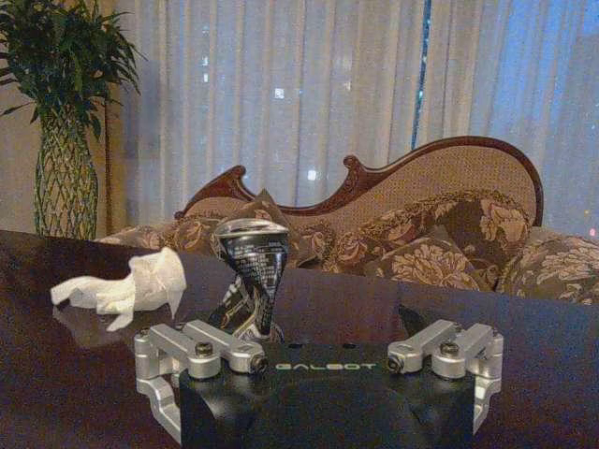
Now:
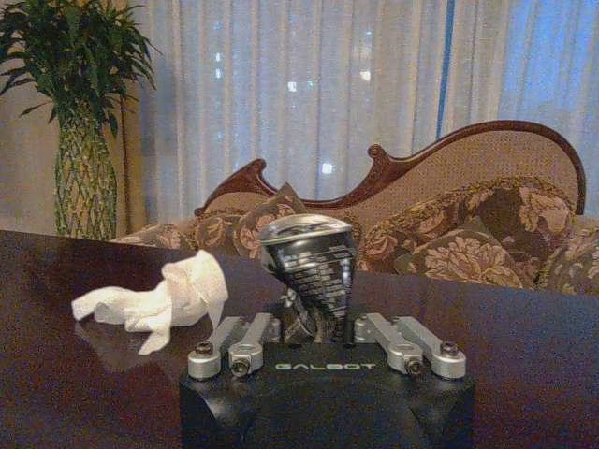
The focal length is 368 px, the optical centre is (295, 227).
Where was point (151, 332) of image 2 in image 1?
[118, 314]
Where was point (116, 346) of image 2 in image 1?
[88, 326]
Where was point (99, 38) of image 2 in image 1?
[84, 43]
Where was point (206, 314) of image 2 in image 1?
[167, 302]
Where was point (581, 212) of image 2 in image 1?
[540, 224]
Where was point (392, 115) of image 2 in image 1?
[370, 127]
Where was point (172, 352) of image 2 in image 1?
[135, 329]
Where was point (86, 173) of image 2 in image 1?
[67, 174]
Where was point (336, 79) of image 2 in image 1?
[317, 90]
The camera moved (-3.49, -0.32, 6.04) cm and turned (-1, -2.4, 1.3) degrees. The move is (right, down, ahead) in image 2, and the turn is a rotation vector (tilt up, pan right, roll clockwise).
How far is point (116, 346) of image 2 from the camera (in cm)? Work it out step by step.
Match in image 1: (88, 326)
Lens distortion: small
Corrected for the turn = (88, 326) rotated by (1, 2.4, -1.3) degrees = (111, 321)
Shift in y = 321 - 346 = -25 px
Pixels from centre = 321 - 227 = 94 px
Depth = (focal length * move down - pixels from centre * move ahead) / shift = (368 * (-0.32) - 94 * 6.04) / (-25) = (-117.76 - 567.76) / (-25) = -685.52 / (-25) = 27.4 cm
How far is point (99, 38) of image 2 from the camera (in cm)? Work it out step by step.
Match in image 1: (84, 43)
Lens distortion: small
Corrected for the turn = (84, 43) rotated by (1, 2.4, -1.3) degrees = (98, 44)
Shift in y = 44 - 38 = 6 px, too small to triangulate
Depth by eye: about 177.1 cm
